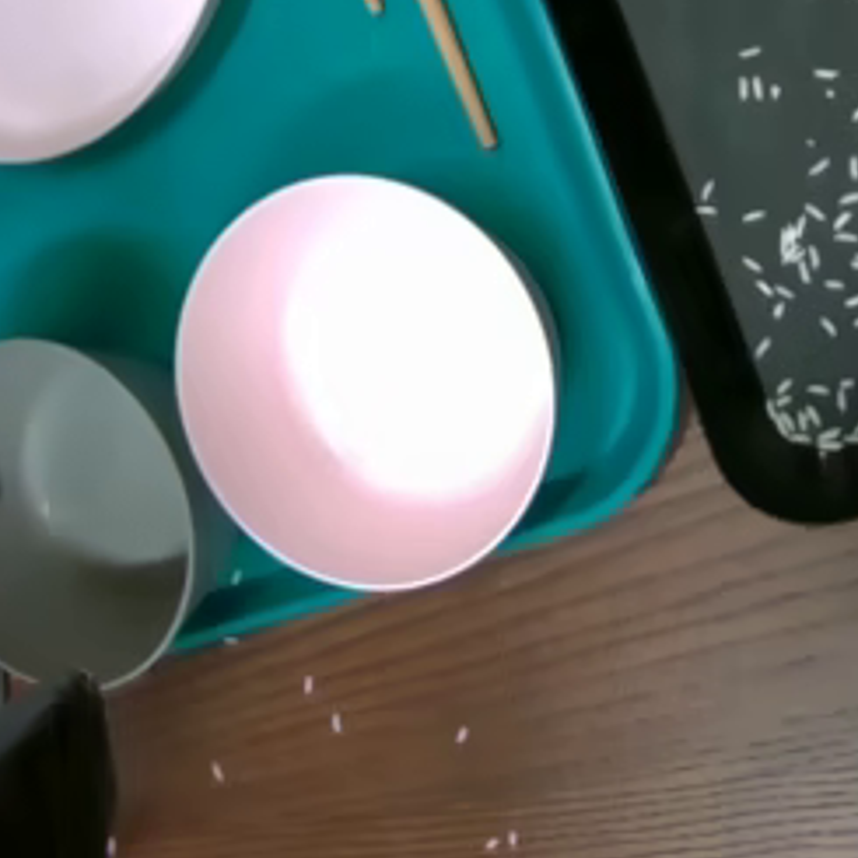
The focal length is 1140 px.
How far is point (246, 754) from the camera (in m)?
0.421
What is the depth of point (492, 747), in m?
0.382
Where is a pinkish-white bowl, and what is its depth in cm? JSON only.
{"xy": [369, 383], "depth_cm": 36.7}
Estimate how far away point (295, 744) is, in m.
0.413
